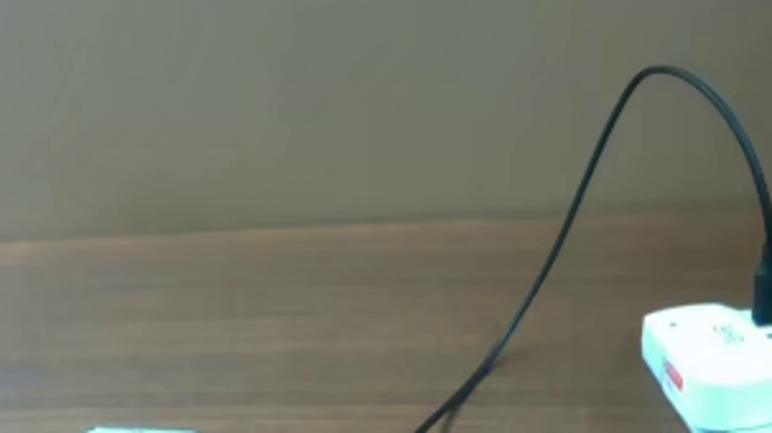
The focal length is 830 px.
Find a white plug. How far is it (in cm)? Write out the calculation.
Pixel: (742, 373)
Edges: (741, 312), (741, 429)
Size in the image = 429 - 312 = 117 px
Actual size ≈ 5.2 cm
Depth = focal length × actual size / size in the image = 830 × 5.2 / 117 = 36.9 cm
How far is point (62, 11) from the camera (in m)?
0.60
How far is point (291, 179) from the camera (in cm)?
64.6
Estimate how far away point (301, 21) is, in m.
0.59
